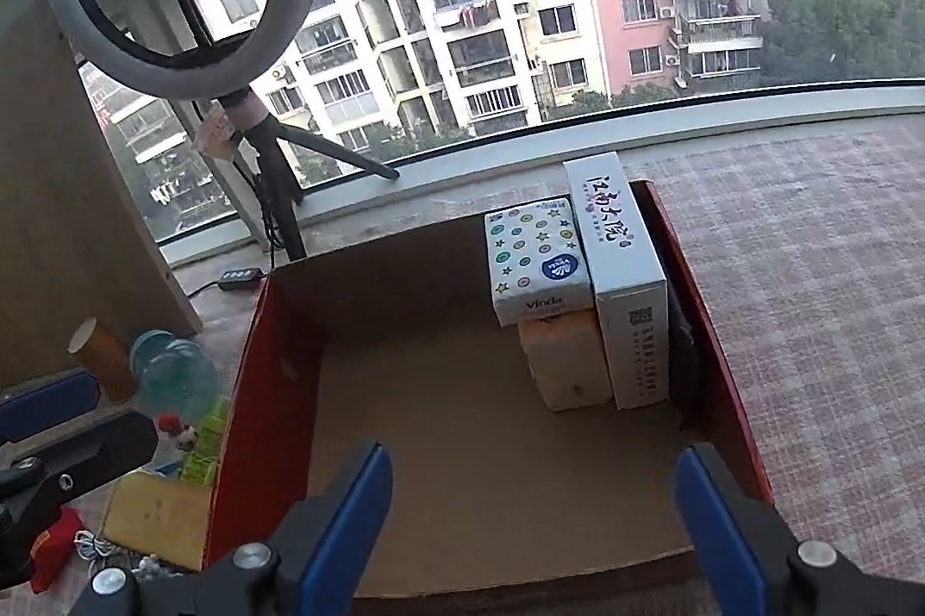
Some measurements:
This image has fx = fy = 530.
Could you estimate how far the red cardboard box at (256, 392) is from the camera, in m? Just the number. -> 0.324
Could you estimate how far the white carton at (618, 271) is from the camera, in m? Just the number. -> 0.265
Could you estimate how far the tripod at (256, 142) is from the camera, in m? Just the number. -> 0.395
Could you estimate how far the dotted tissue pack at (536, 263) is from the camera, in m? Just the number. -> 0.290
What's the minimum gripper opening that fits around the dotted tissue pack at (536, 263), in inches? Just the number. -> 2.1
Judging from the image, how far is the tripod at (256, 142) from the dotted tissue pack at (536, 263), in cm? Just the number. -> 28.7
